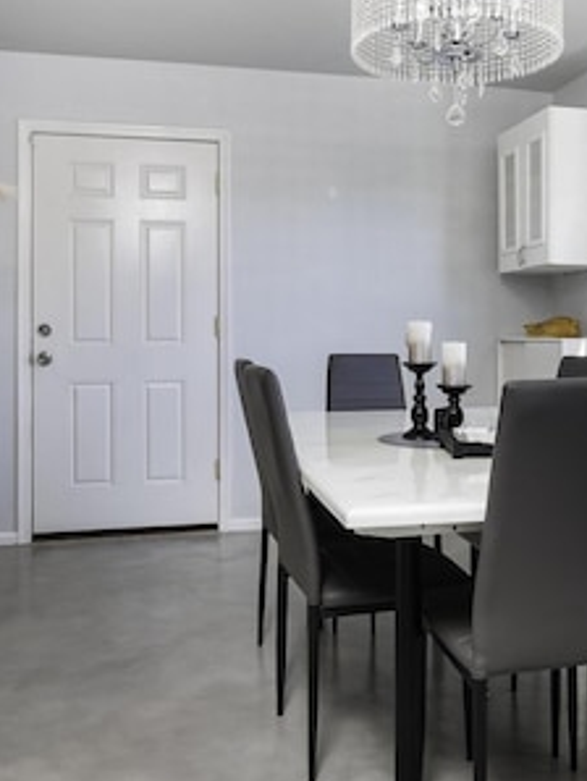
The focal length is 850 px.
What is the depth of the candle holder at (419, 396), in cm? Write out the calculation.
Endpoints: (420, 362), (416, 442)
Real size ~ 24.0 cm
Apparent size = sqrt((420 - 416)**2 + (442 - 362)**2) = 80 px
Distance = focal length * real size / apparent size = 850 * 24.0 / 80 = 255.0 cm
